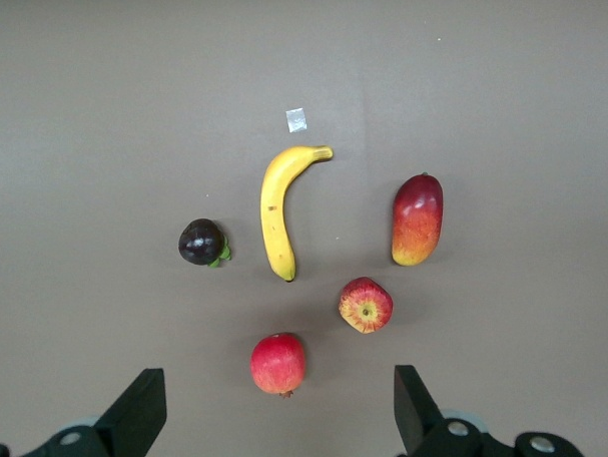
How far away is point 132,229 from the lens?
0.562 m

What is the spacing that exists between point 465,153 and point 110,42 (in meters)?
0.507

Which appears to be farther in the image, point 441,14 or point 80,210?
point 80,210

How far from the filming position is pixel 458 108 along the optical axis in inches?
20.30

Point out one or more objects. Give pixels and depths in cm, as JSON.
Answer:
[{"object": "small pale tag", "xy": [295, 120], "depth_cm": 53.0}]

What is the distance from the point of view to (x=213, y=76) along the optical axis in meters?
0.528

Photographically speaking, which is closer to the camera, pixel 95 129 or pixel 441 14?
pixel 441 14

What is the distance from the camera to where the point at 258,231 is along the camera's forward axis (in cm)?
55.4

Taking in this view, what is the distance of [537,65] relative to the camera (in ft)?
1.649

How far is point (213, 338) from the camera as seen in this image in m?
0.578

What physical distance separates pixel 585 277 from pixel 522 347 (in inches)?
5.15

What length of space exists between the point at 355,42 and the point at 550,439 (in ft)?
1.682

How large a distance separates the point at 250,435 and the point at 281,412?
0.208 feet

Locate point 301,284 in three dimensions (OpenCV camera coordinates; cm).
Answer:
(-0.3, 8.0, 56.0)

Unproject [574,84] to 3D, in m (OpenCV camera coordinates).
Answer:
(0.356, -0.189, 0.503)

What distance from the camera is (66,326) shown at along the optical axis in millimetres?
588

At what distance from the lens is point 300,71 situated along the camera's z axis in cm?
52.1
